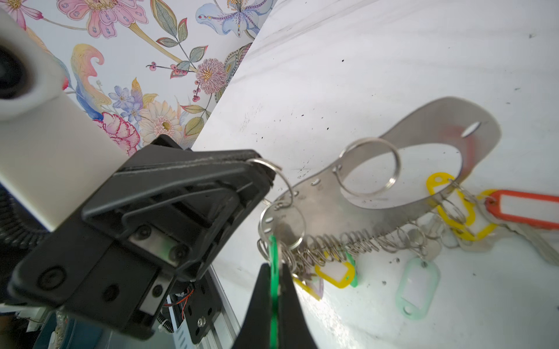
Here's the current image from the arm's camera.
Q: Looking at this photo, what's the depth of the pale green tag seen at (417, 287)? Round it.
A: 17 centimeters.
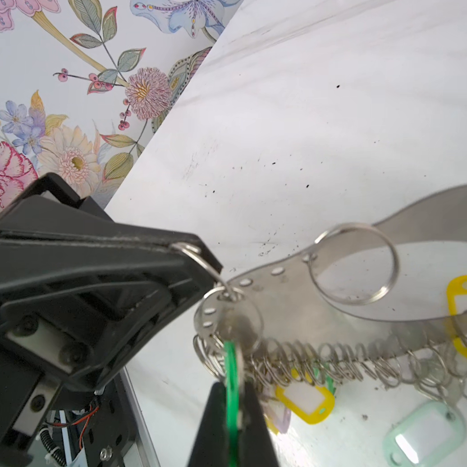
Q: Looking at this photo, what's the depth of the pale green tag seen at (424, 437)? Round it.
A: 18 centimeters.
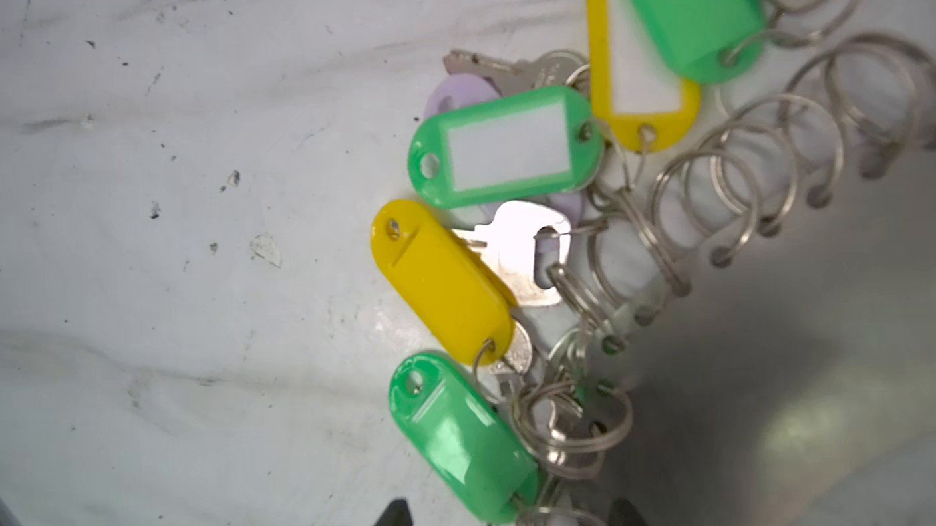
Q: Looking at this photo, what's the depth of the stiff green tag seen at (462, 436)? Round it.
A: 11 centimeters.
